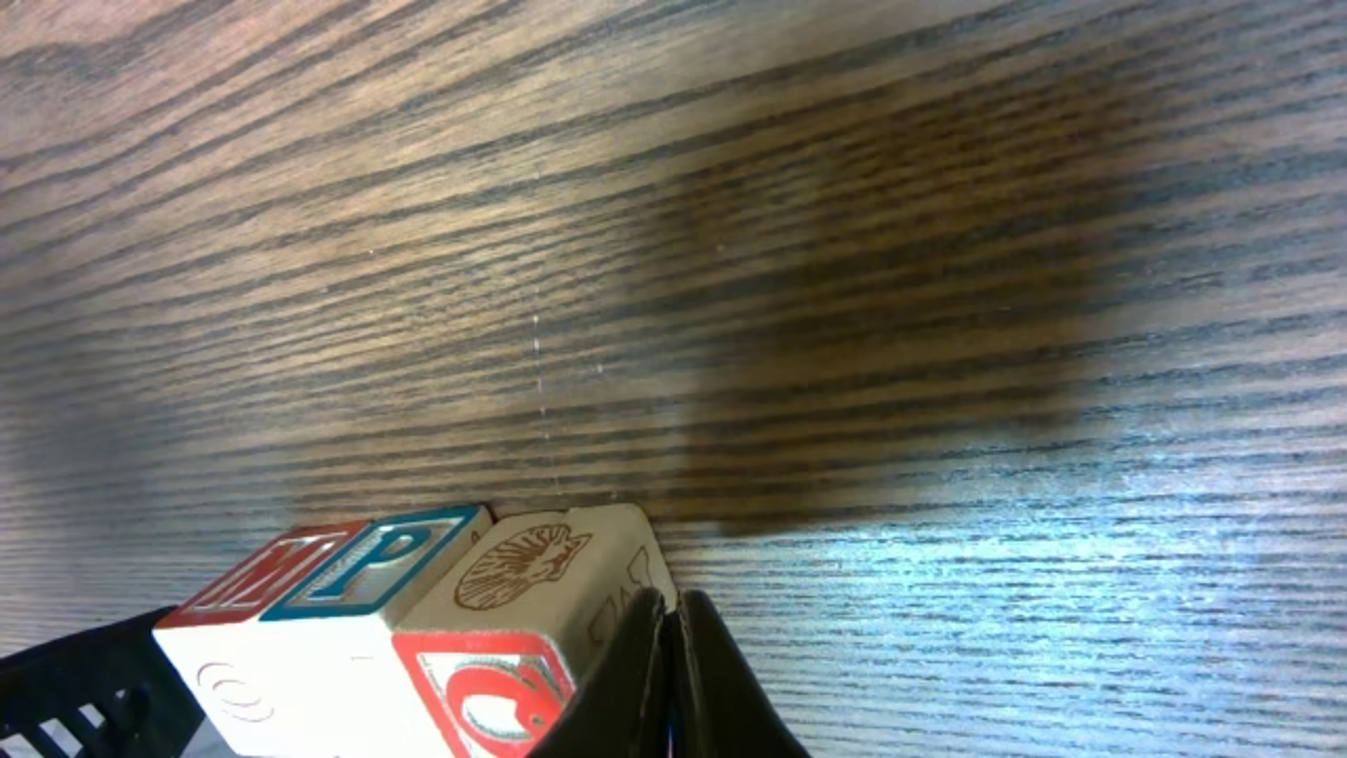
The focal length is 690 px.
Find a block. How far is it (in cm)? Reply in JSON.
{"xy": [497, 641], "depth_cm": 8.8}
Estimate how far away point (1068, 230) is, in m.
0.075
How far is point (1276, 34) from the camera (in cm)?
6.3
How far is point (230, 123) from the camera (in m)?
0.109
